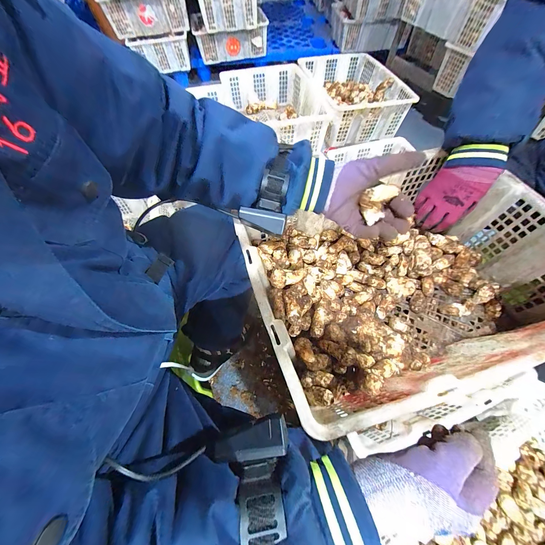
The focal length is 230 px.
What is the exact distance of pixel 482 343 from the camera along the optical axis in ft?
1.154

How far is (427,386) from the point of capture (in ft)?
0.833

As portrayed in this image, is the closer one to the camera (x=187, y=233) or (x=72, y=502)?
(x=72, y=502)

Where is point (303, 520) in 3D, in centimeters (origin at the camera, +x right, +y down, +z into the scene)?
(2.3, 18.6, 17.5)

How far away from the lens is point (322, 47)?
1.476 m

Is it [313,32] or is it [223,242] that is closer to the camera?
[223,242]

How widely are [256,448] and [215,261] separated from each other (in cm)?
32.5

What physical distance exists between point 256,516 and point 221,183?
1.082ft

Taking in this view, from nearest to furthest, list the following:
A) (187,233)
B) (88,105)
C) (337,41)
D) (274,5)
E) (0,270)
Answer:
(0,270)
(88,105)
(187,233)
(337,41)
(274,5)

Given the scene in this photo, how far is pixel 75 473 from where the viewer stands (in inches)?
4.88

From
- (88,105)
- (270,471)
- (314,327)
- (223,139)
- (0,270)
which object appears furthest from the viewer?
(314,327)

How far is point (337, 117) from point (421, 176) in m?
0.545

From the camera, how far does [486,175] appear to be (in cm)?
37.9

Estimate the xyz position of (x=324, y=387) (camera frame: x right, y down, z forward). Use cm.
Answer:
(7.8, 17.1, 34.7)

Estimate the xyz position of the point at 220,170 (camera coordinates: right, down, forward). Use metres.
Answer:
(-0.064, -0.126, 0.288)

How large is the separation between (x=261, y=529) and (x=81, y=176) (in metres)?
0.300

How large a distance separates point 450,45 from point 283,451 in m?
1.466

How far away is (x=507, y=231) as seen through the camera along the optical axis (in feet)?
1.377

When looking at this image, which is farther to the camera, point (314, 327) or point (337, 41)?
point (337, 41)

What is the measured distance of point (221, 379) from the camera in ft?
2.343

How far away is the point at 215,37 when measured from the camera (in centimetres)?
129.2

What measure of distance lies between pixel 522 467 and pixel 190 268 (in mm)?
704

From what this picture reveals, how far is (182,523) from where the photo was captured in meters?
0.174
